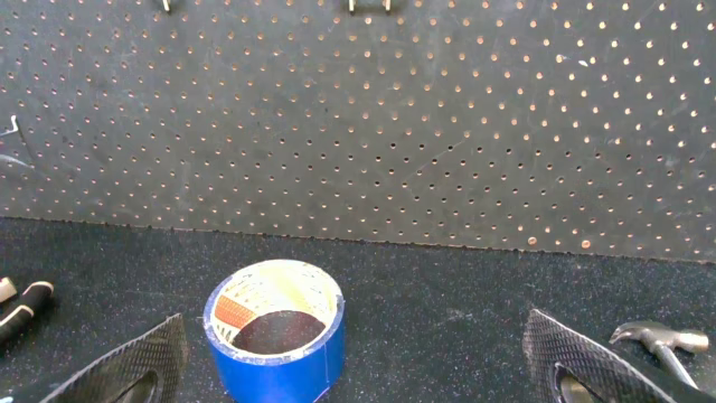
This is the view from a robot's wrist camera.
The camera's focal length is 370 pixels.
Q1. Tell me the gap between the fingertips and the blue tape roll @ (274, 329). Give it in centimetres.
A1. Roughly 20.7 cm

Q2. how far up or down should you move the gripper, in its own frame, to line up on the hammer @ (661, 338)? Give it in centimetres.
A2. 13.8 cm down

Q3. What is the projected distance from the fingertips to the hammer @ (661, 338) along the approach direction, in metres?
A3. Roughly 0.118 m

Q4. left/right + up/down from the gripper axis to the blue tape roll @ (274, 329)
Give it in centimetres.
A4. 6.6 cm left; 14.6 cm down

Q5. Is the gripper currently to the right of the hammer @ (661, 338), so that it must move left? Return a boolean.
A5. False

